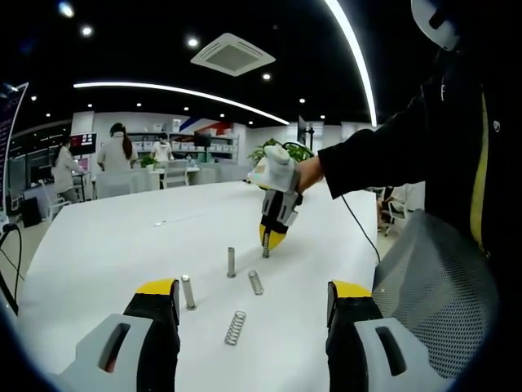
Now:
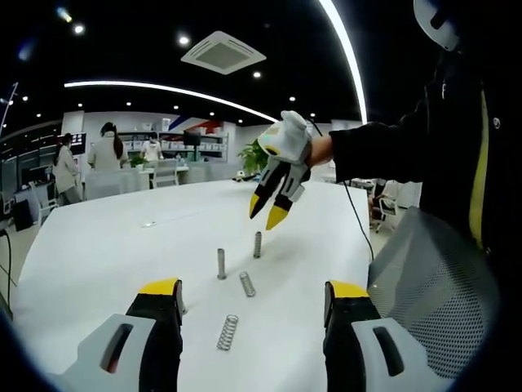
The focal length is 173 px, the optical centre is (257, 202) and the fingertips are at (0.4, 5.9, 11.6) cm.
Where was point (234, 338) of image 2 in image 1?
[241, 334]
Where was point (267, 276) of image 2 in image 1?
[274, 275]
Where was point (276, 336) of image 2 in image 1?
[282, 333]
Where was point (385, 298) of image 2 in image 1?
[389, 299]
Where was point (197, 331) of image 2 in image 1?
[205, 326]
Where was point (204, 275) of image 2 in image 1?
[213, 273]
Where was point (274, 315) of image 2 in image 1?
[280, 313]
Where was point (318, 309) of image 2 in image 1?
[322, 309]
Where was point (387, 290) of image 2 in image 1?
[391, 291]
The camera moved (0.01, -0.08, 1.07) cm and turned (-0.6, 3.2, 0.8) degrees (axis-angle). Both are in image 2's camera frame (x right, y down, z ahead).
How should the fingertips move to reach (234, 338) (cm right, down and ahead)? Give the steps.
Same point in image 1: (241, 334)
Lens distortion: too large to triangulate
Depth by eye ≈ 16.2 cm
Right of the camera ≈ -2.8 cm
Down from the camera ≈ 16.8 cm
From the fingertips = (right, down, depth) − fingertips = (-2.8, 16.8, 16.2) − (0.4, 5.9, 11.6) = (-3.2, 10.9, 4.6) cm
Between the fingers? no
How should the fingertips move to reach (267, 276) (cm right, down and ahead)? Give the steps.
Same point in image 1: (274, 275)
Lens distortion: small
Without the rotation = (274, 275) rotated by (0.6, -3.2, -0.8) degrees = (265, 272)
Shift in y = 272 − 276 = -4 px, too small to triangulate
Depth by eye ≈ 29.7 cm
Right of the camera ≈ 1.8 cm
Down from the camera ≈ 13.7 cm
From the fingertips = (right, down, depth) − fingertips = (1.8, 13.7, 29.7) − (0.4, 5.9, 11.6) = (1.4, 7.8, 18.1) cm
Between the fingers? no
